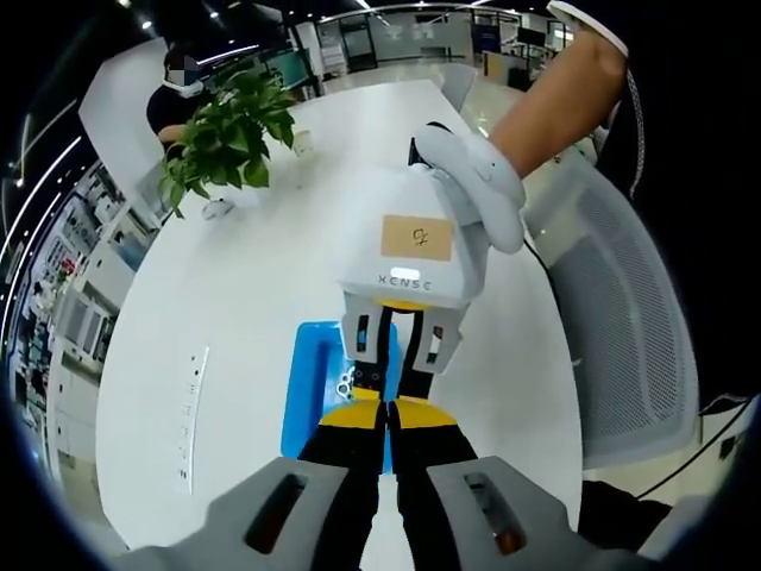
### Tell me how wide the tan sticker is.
0.014 m.

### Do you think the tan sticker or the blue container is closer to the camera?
The tan sticker.

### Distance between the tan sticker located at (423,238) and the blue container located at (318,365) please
0.275 m.

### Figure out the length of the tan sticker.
0.025 m.

